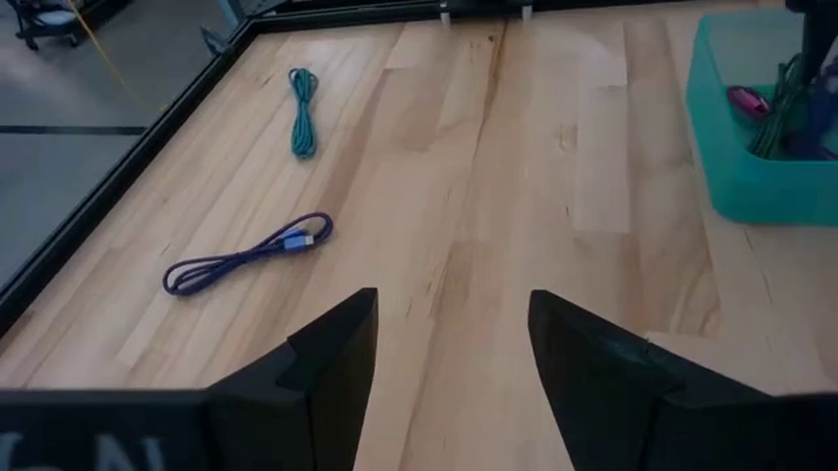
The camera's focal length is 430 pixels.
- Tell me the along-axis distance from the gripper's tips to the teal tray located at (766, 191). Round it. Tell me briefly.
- 18cm.
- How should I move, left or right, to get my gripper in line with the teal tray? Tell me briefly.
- Right.
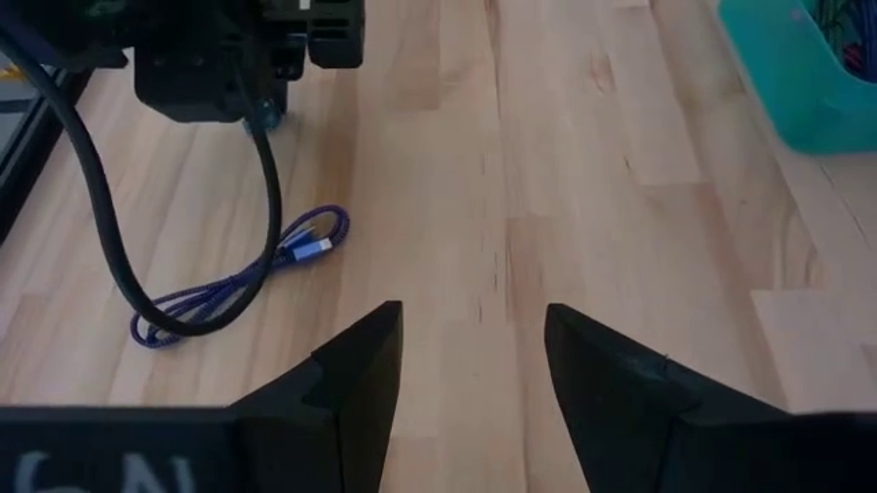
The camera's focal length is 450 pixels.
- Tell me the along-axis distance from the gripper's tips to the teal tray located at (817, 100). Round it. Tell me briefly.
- 19cm.
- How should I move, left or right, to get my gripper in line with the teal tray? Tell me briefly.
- Right.
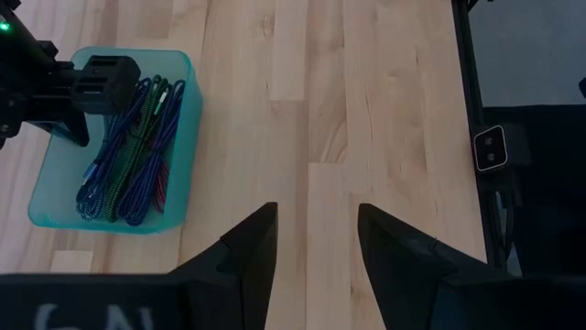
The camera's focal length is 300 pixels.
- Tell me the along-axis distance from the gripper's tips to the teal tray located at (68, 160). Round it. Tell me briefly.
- 21cm.
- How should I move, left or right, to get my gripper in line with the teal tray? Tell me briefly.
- Left.
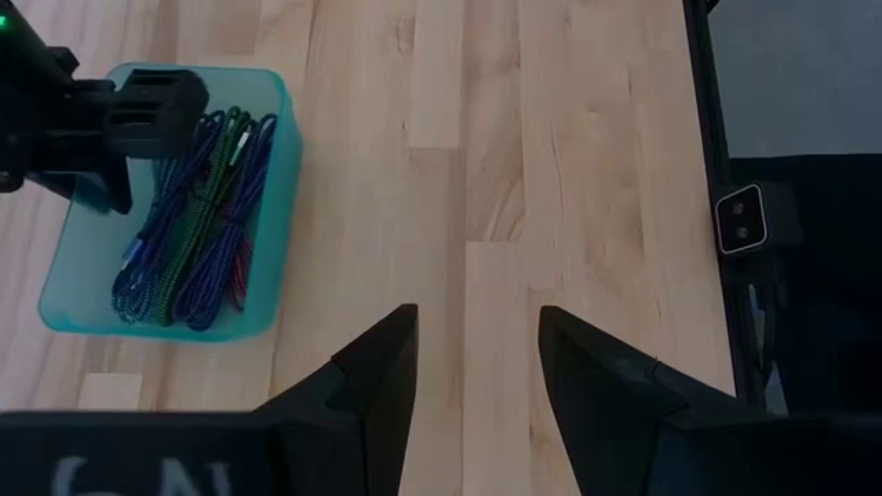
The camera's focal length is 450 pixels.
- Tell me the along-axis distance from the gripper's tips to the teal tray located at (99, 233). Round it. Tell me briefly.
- 22cm.
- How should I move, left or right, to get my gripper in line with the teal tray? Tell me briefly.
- Left.
